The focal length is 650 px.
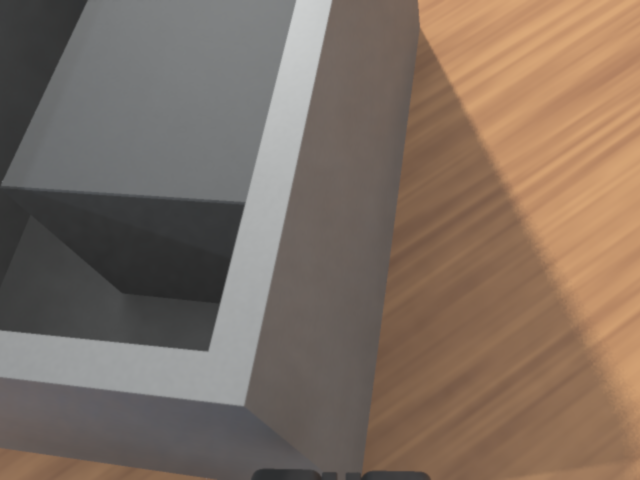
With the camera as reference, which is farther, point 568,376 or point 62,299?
point 62,299

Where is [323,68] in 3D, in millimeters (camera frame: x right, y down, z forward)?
(1, -25, 93)

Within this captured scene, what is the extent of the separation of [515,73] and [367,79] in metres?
0.084

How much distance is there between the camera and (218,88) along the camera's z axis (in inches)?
5.21

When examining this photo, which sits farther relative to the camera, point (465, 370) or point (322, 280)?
point (465, 370)

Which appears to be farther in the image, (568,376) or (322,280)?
(568,376)

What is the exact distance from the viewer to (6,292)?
0.186 metres

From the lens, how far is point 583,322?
15.3 cm

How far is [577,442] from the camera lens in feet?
0.463

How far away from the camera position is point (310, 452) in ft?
0.325

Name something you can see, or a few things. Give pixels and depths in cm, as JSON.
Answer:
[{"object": "bin", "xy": [277, 290], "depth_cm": 7.8}, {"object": "cube", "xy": [154, 139], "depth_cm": 12.9}]

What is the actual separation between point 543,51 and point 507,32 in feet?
0.044

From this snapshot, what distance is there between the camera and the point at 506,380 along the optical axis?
5.92 inches

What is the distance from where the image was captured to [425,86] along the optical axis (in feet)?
0.641

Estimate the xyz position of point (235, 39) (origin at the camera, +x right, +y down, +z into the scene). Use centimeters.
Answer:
(-1.8, -4.2, 13.8)

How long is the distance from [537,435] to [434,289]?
4.2 centimetres

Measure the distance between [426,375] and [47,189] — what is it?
0.305ft

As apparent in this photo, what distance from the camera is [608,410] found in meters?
0.143
